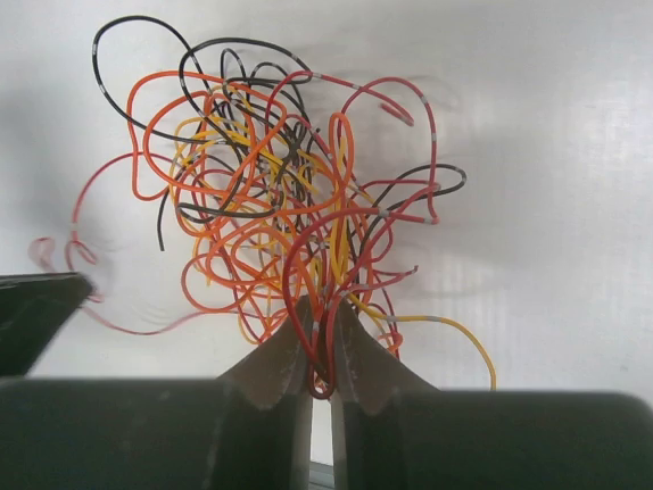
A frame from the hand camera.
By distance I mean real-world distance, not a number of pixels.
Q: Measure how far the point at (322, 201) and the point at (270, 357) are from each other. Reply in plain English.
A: The point at (322, 201) and the point at (270, 357) are 11.9 centimetres apart.
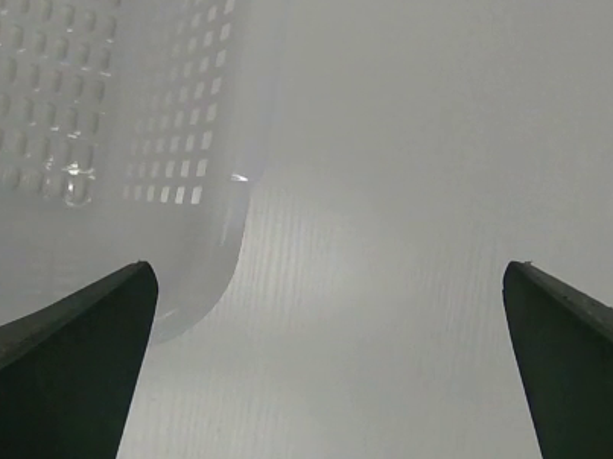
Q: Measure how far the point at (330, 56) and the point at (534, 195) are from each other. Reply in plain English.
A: The point at (330, 56) and the point at (534, 195) are 17.3 centimetres apart.
